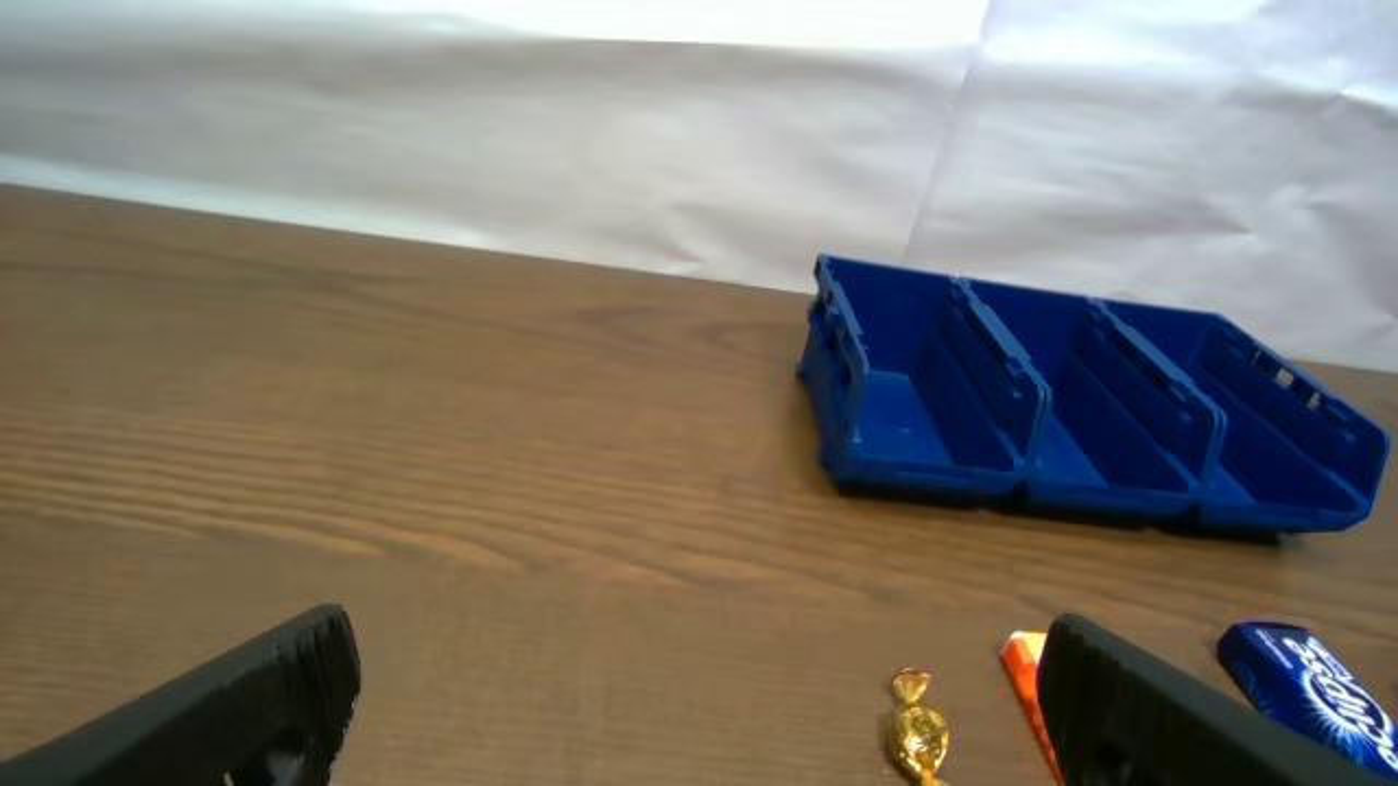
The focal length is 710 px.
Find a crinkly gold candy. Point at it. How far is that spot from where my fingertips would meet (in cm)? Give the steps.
Where the fingertips would meet: at (685, 656), depth ≈ 9.6 cm
Crinkly gold candy: at (918, 723), depth ≈ 28.0 cm
Forward = object depth - fingertip depth = 28.0 - 9.6 = 18.4 cm
Right of the fingertips ≈ 9.3 cm
Down from the fingertips ≈ 9.5 cm
Total distance = sqrt(forward^2 + right^2 + down^2) = sqrt(18.4^2 + 9.3^2 + 9.5^2) = 22.7 cm
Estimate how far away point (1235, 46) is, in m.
0.50
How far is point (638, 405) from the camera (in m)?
0.45
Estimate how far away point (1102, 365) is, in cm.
46.3
